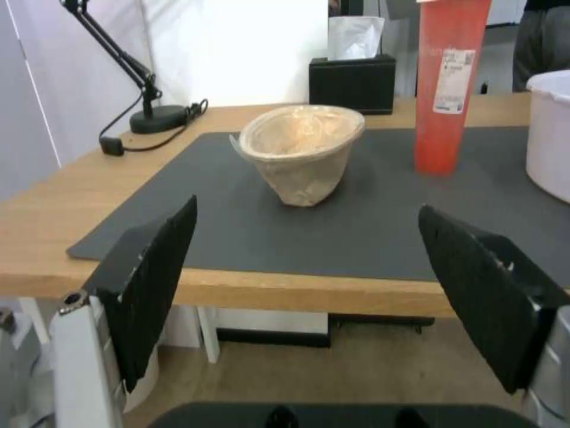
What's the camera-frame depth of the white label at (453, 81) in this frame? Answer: That's 355 mm.
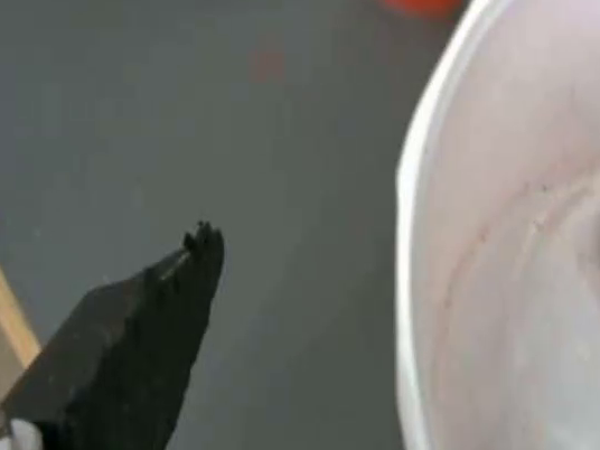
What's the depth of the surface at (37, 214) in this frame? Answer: That's 242 mm.
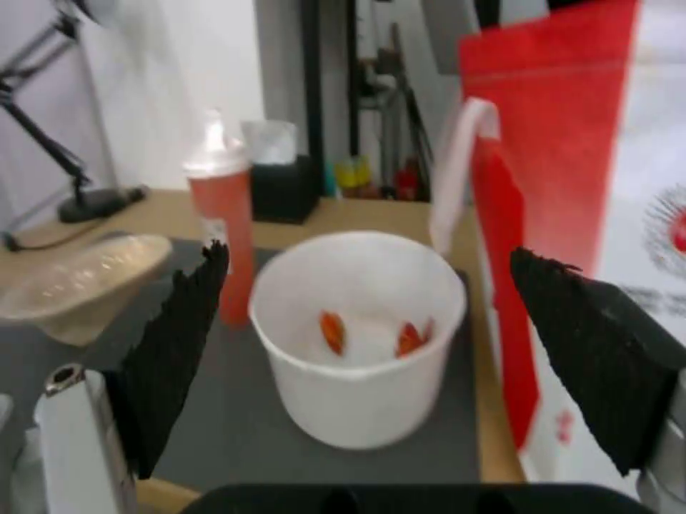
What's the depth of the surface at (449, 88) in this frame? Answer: That's 2715 mm.
